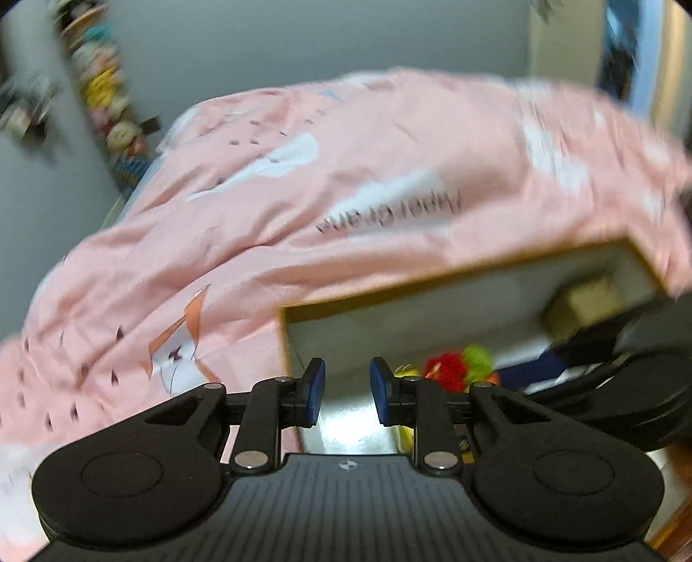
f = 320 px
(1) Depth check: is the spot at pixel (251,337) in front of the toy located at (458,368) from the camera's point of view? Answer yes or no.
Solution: no
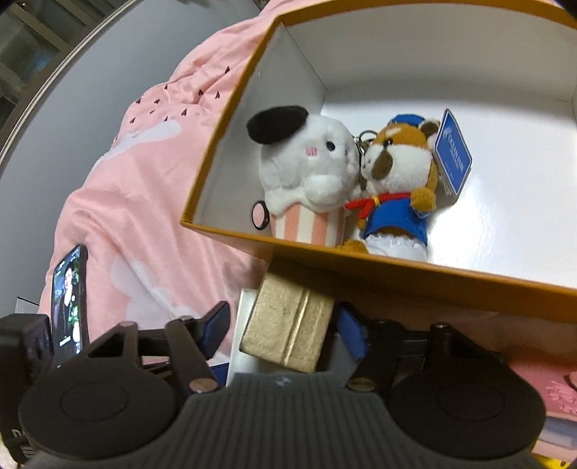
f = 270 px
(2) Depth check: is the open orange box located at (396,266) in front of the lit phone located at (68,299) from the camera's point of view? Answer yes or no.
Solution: yes
